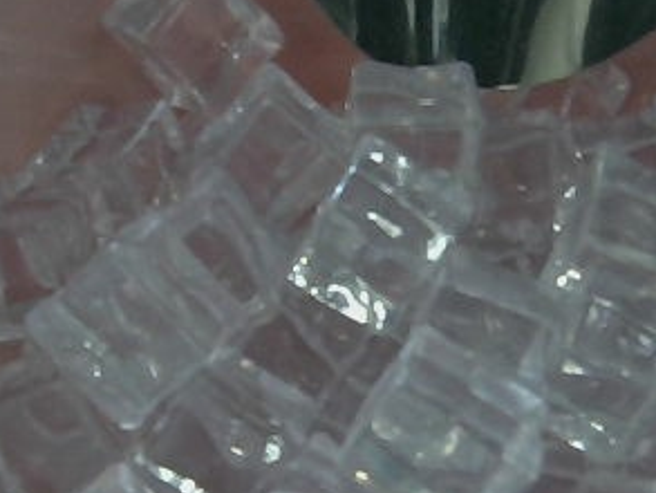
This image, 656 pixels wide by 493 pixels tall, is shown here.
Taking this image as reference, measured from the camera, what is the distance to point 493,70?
19.8 centimetres

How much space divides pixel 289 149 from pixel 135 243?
42 mm

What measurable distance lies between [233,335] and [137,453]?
0.03m

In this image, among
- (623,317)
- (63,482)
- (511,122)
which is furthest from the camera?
(511,122)

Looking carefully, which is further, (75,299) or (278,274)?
(278,274)

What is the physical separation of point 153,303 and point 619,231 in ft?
0.28

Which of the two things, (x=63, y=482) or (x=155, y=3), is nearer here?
(x=63, y=482)

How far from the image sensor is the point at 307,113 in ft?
0.65

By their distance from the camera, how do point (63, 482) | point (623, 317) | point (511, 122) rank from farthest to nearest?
point (511, 122) > point (623, 317) > point (63, 482)

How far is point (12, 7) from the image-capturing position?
175 mm

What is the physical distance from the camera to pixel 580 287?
0.18 m

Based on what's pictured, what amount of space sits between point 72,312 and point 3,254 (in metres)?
0.02

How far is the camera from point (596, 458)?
0.17m

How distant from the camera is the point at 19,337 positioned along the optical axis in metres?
0.16

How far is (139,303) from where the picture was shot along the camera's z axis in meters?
0.16

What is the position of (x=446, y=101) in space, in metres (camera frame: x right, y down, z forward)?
(0.022, -0.027, 0.197)

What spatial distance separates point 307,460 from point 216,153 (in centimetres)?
6.2

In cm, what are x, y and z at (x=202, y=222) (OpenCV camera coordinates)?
(-2.0, -0.4, 17.1)

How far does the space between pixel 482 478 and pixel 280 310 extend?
4.6 cm

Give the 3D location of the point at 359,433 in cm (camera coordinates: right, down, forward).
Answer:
(0.5, 2.8, 15.5)

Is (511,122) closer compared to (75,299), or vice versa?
(75,299)

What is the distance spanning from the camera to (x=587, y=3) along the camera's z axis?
0.19 metres

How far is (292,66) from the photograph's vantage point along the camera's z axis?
8.58 inches
